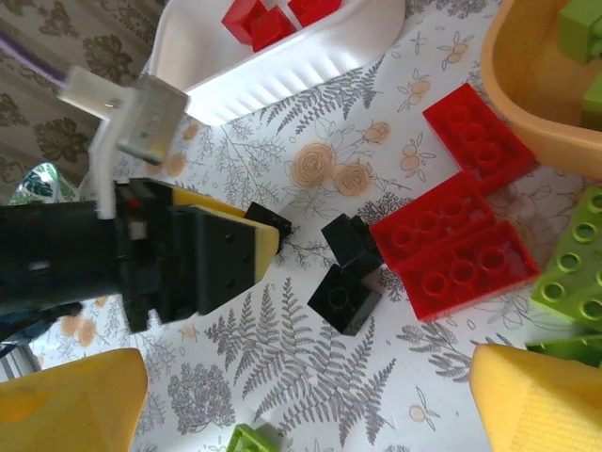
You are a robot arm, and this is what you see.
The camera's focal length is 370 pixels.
Q: How much is the distance from the lime plate near (574, 273) to pixel (69, 359) (inches)? Use a full sentence.
A: Taking depth into account, the lime plate near (574, 273) and pixel (69, 359) are 17.9 in apart.
Q: How far away does the lime plate near (574, 273) sit from the point where this was shot (inches)? Use a full sentence.
A: The distance between the lens and the lime plate near (574, 273) is 6.7 in.
Q: Taking depth into account, what's the distance between pixel (440, 178) and pixel (381, 379) (inches)? Use a full sentence.
A: Between pixel (440, 178) and pixel (381, 379), the distance is 5.2 in.
